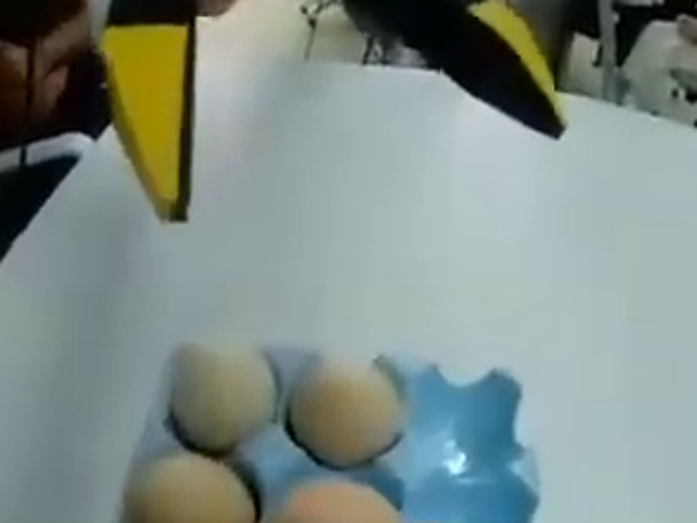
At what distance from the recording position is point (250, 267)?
0.272m

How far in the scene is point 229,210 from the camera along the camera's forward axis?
0.309 m

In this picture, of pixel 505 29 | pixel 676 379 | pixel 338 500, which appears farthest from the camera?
pixel 676 379

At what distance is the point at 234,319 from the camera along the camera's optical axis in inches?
9.59

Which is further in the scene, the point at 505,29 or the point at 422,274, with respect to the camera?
the point at 422,274

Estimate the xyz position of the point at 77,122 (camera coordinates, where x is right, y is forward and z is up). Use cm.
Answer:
(-40.1, 65.0, 21.5)

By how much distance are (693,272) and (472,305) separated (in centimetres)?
18.4

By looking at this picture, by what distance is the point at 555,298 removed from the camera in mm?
267

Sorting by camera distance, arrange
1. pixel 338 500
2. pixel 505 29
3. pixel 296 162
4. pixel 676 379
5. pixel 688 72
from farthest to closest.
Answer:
pixel 688 72 → pixel 296 162 → pixel 676 379 → pixel 505 29 → pixel 338 500

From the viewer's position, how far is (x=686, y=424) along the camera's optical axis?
20.5 cm

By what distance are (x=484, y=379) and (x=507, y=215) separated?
0.511ft

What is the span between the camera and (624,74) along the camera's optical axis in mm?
1744

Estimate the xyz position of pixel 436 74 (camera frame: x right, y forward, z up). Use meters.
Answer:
(0.094, 0.500, 0.199)

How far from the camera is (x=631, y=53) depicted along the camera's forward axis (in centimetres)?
170.4

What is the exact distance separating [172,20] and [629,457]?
243 millimetres

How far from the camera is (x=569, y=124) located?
1.453ft

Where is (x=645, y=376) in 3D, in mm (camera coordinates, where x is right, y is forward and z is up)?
(159, 227, -58)

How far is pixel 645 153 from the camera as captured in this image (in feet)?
1.378

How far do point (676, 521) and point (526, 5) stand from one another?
196.8 centimetres

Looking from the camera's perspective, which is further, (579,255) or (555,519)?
(579,255)

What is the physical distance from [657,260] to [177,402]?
1.021ft

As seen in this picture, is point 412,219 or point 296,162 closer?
point 412,219

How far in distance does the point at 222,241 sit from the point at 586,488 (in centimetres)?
23.3
